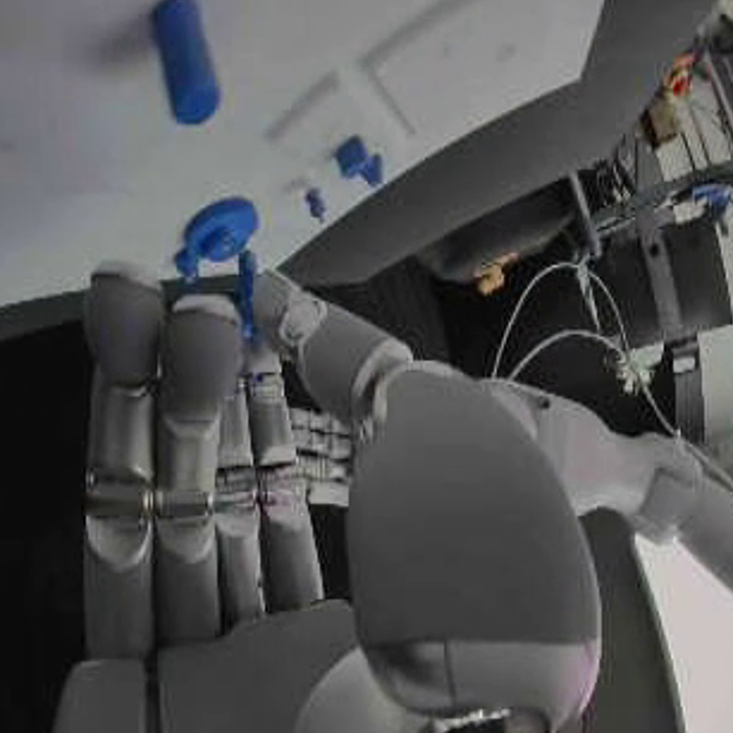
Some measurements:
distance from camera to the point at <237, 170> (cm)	19.3
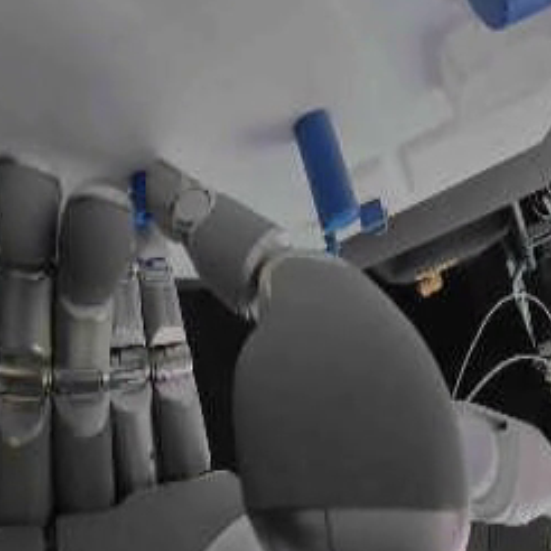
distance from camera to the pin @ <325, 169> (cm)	12.0
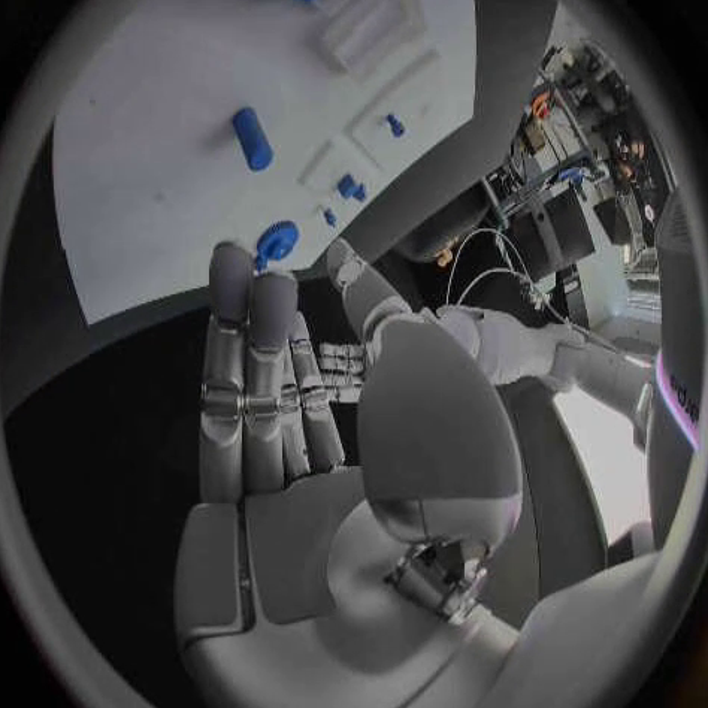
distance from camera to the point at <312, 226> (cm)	29.0
